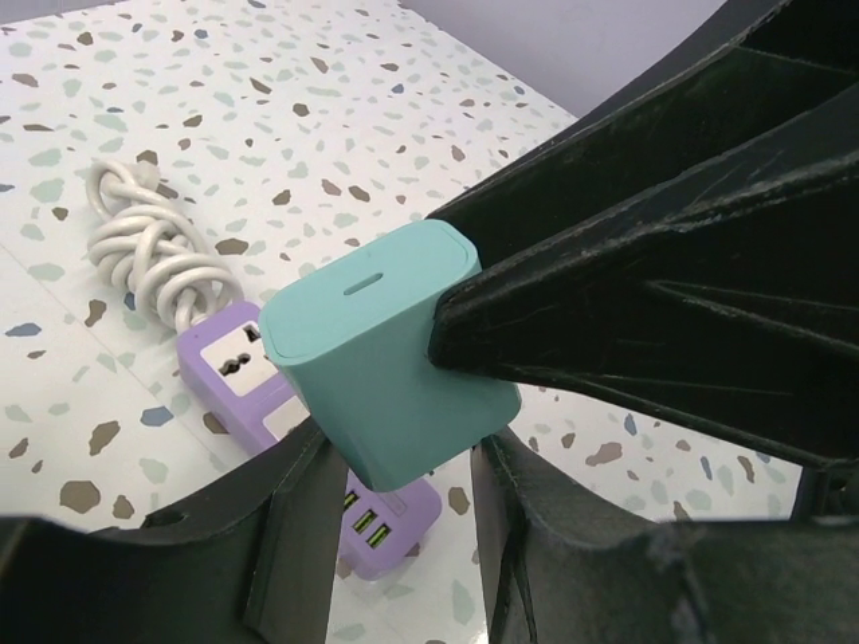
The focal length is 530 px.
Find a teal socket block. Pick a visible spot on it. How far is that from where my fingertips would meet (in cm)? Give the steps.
Where the fingertips would meet: at (409, 412), depth ≈ 14.8 cm
Teal socket block: at (344, 332), depth ≈ 9.1 cm
Ahead = object depth − fingertip depth = 9.1 − 14.8 = -5.7 cm
Right of the fingertips ≈ -0.8 cm
Down from the fingertips ≈ -2.3 cm
Straight-line distance = √(ahead² + right² + down²) = √((-5.7)² + (-0.8)² + (-2.3)²) = 6.2 cm
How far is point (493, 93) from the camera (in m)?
0.563
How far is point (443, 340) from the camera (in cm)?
9.1
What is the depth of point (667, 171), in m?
0.104
